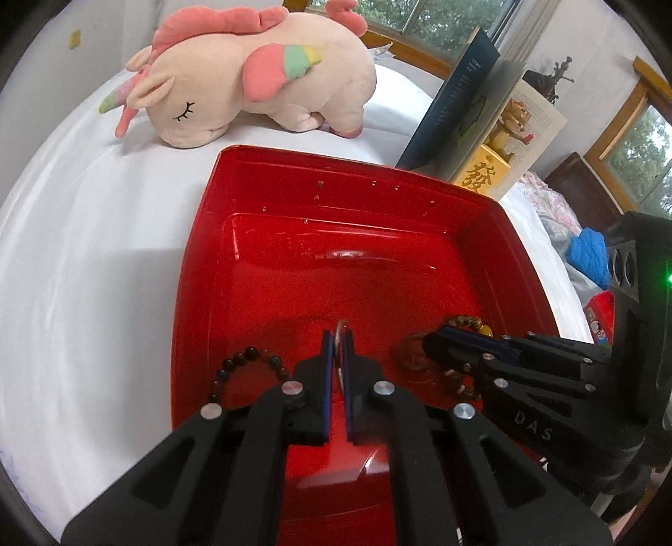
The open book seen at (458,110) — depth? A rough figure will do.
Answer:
Roughly 237 millimetres.
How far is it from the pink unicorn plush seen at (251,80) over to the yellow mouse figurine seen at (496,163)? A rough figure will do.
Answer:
Roughly 304 millimetres.
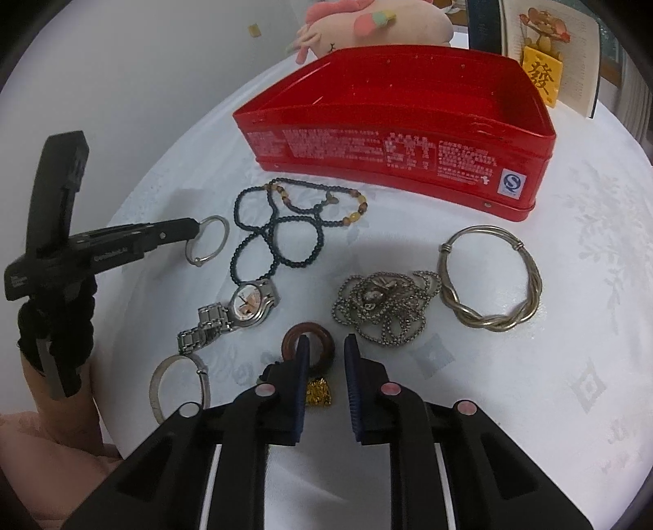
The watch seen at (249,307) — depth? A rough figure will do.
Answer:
Roughly 149 millimetres.
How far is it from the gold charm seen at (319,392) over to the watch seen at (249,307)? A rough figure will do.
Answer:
Roughly 67 millimetres.
